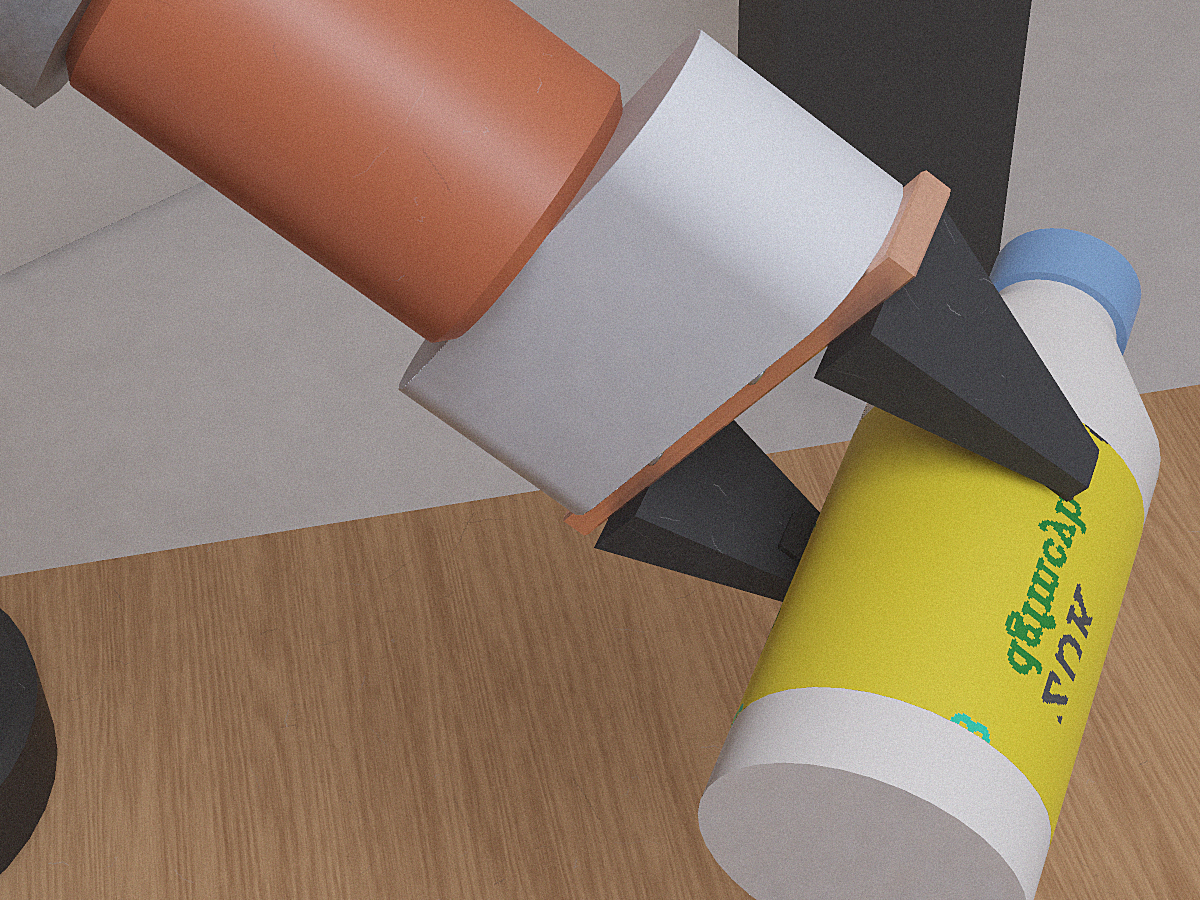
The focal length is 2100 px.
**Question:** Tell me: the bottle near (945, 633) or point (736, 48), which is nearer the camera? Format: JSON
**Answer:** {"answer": "bottle near (945, 633)"}

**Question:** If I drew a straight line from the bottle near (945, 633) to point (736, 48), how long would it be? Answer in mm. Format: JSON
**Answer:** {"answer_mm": 1894}

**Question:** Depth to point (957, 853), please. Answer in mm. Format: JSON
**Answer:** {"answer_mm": 327}

